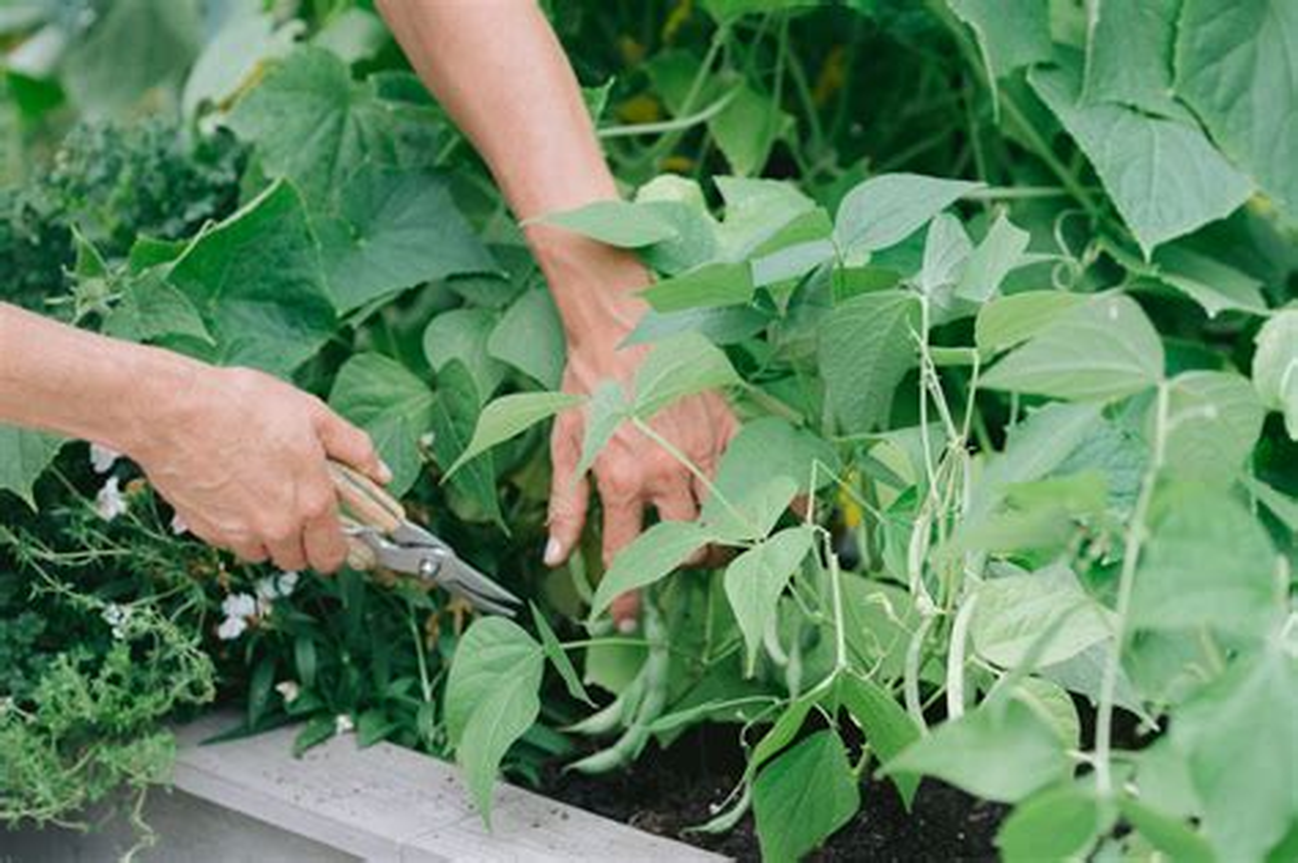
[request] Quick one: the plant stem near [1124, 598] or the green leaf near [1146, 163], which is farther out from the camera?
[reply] The green leaf
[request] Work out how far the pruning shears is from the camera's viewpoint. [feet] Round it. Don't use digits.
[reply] Six feet
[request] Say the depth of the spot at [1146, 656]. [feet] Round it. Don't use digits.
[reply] Five feet
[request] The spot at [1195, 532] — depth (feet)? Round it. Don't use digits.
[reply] Five feet
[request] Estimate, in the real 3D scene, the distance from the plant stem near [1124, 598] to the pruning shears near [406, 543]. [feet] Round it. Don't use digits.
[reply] Two feet
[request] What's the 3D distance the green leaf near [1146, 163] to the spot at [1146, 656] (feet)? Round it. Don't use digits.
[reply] Two feet
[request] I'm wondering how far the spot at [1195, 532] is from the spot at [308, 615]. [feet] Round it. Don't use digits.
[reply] Three feet
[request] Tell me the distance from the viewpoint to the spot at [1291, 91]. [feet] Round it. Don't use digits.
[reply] Seven feet
